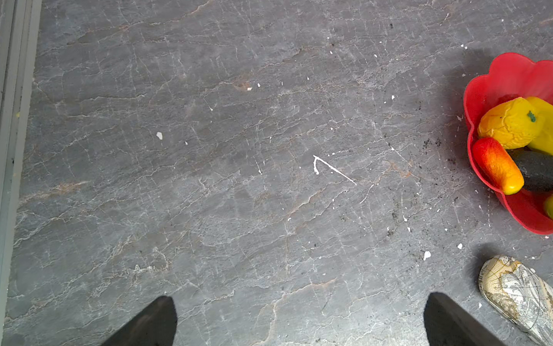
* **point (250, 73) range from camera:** 36.9cm
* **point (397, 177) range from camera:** 35.0cm
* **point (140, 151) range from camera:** 34.0cm
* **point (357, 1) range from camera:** 40.6cm
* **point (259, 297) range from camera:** 31.4cm
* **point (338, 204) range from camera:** 33.8cm
